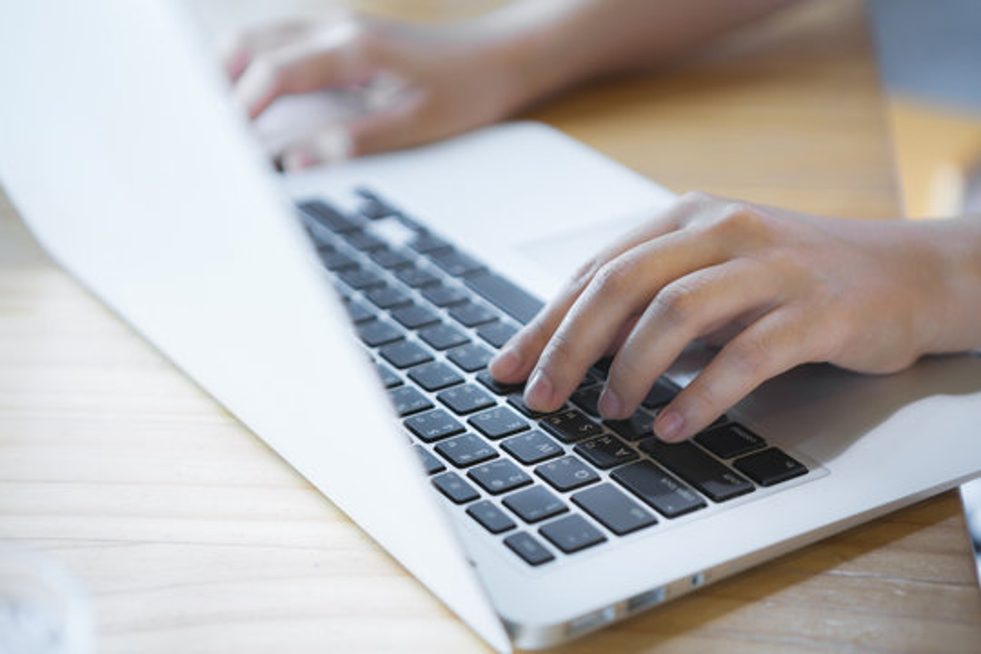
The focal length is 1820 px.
Question: How long would a straight line from the laptop keyboard at (493, 422) to the spacebar key at (505, 295) be? (Unit: inches) Format: JSON
Answer: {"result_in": 5.2}

Question: Which lies at a shorter distance from the camera: the spacebar key at (505, 295) or the laptop keyboard at (493, 422)? Format: JSON
Answer: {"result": "laptop keyboard"}

Question: So how long's the black keyboard key at (698, 469)? (Unit: inches) Format: JSON
Answer: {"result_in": 1.7}

